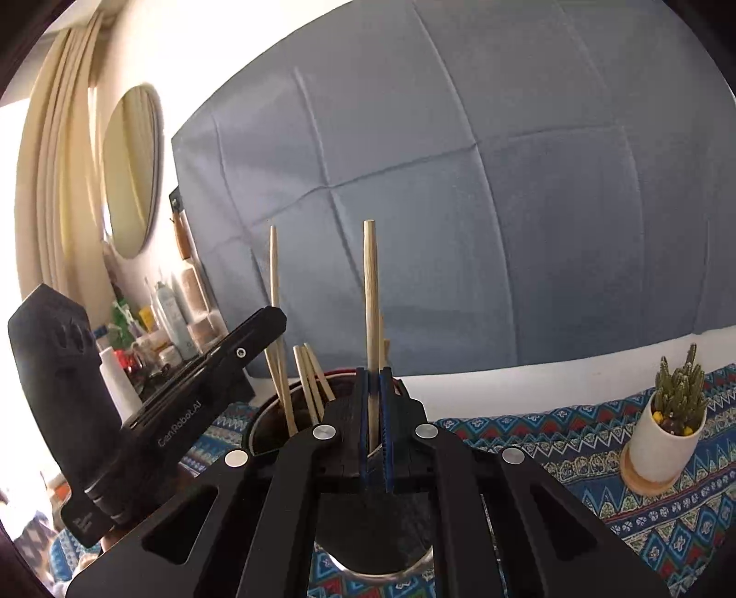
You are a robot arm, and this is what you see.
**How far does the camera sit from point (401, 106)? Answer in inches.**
11.5 in.

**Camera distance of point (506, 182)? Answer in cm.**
28.0 cm.

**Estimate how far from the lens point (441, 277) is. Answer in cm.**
35.8 cm.

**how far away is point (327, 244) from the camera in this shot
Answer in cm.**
40.5 cm.

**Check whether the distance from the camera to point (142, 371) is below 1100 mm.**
Yes.

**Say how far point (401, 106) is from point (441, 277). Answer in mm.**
229 mm.

